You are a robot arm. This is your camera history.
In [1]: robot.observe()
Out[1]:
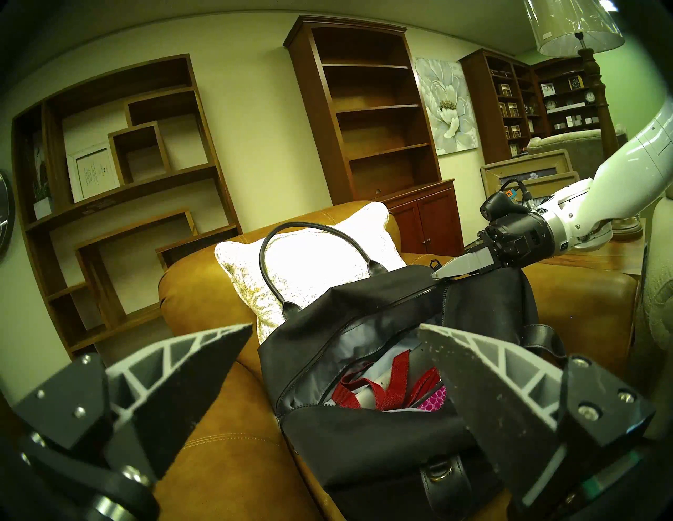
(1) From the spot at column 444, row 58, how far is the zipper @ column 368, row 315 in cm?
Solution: Straight line: 326cm.
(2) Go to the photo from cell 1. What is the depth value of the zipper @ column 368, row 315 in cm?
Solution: Close to 43cm.
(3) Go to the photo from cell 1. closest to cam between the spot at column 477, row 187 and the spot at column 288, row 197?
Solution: The spot at column 288, row 197, it seems.
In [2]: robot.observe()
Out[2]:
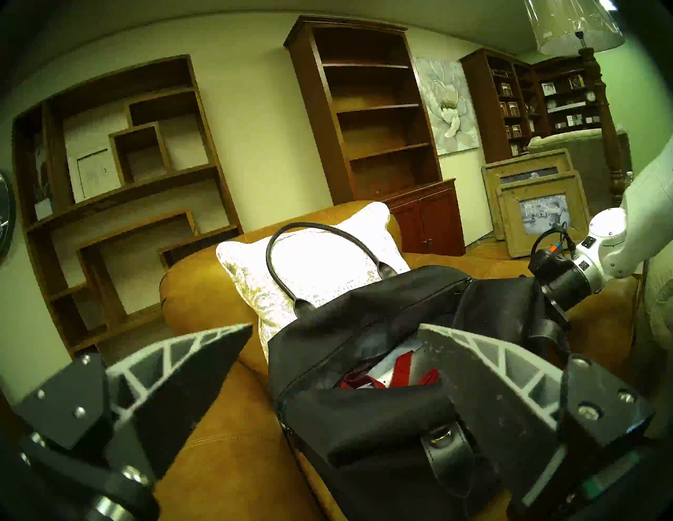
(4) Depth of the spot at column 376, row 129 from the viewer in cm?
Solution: 207cm, roughly.
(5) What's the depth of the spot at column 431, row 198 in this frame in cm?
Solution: About 193cm.
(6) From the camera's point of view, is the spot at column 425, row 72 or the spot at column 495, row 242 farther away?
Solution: I'd go with the spot at column 425, row 72.
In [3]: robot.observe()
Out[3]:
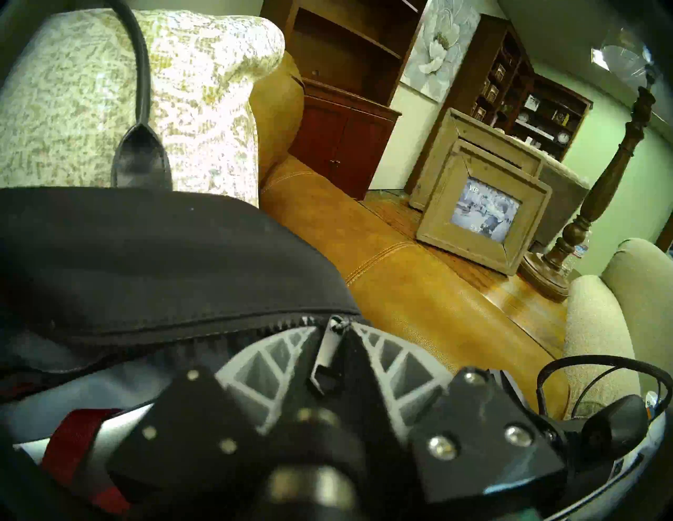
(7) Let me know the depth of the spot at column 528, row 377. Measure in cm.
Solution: Looks like 30cm.
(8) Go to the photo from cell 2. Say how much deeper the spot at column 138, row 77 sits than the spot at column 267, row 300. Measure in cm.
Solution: That's about 62cm.
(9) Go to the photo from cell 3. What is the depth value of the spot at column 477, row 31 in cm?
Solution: 207cm.
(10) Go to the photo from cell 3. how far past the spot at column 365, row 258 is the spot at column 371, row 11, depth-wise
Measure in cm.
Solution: It's 99cm farther away.
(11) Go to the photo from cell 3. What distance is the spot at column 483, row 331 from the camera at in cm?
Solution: Maybe 34cm.
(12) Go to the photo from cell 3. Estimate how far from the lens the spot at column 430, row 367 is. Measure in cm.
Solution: Looks like 8cm.
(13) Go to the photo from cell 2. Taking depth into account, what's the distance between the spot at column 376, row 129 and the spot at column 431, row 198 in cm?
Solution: It comes to 74cm.
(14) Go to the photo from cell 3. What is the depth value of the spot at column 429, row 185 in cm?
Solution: Roughly 78cm.
